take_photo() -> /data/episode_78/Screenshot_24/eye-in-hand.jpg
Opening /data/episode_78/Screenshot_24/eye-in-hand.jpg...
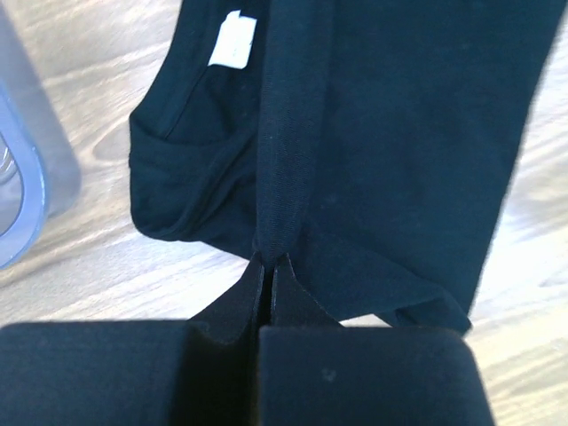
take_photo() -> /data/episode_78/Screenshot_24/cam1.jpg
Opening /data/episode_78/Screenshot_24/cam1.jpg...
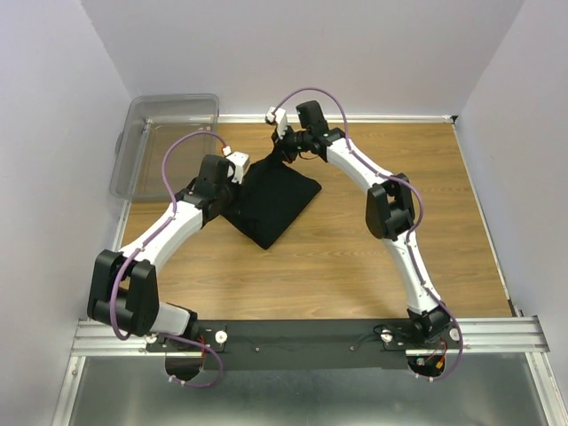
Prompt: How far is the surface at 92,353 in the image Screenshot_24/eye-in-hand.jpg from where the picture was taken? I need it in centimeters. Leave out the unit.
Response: 3

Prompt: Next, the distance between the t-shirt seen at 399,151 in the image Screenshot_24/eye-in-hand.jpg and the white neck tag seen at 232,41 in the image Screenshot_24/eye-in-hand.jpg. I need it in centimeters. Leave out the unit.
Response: 13

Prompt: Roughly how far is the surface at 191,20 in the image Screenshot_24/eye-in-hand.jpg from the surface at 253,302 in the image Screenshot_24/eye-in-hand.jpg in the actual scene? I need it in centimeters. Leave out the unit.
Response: 21

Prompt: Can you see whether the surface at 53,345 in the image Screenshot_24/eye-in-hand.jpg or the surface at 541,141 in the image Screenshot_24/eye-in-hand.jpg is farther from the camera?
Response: surface at 541,141 in the image Screenshot_24/eye-in-hand.jpg

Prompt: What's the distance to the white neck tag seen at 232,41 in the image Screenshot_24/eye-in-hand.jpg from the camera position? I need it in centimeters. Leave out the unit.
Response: 22

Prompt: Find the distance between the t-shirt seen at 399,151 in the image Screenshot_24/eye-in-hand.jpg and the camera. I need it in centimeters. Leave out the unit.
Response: 24

